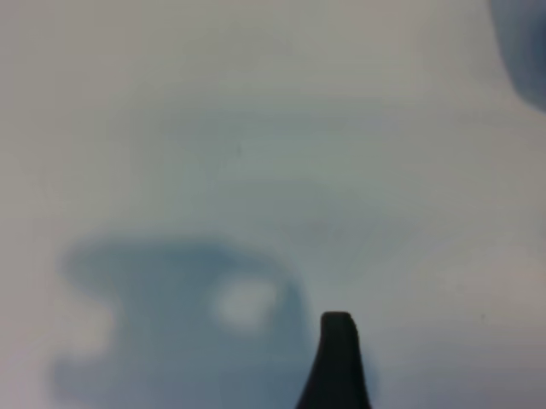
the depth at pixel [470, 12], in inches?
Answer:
Roughly 13.6 inches.
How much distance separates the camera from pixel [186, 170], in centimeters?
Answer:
Roughly 28.6 centimeters.
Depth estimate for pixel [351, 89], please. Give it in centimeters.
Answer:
Roughly 31.4 centimeters.
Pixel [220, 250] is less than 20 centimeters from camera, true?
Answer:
Nope.
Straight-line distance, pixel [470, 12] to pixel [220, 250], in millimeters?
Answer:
Roughly 266 millimeters.
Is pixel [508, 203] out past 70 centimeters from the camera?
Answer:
Nope.
